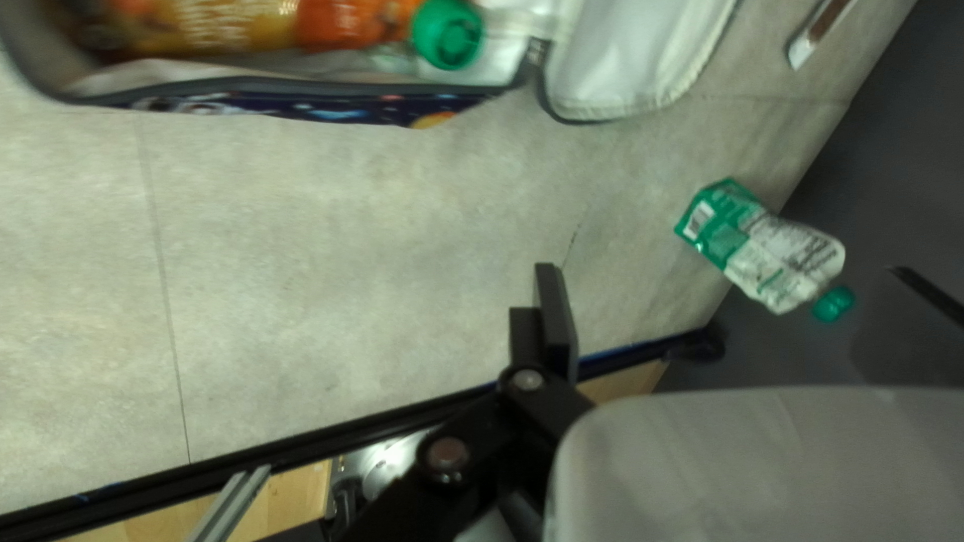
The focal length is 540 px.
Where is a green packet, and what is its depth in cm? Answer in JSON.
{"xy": [778, 256], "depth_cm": 45.9}
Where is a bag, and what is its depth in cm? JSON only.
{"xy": [614, 53], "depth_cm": 31.9}
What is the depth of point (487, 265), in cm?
43.3
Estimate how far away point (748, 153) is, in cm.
51.2
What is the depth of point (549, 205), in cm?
42.2
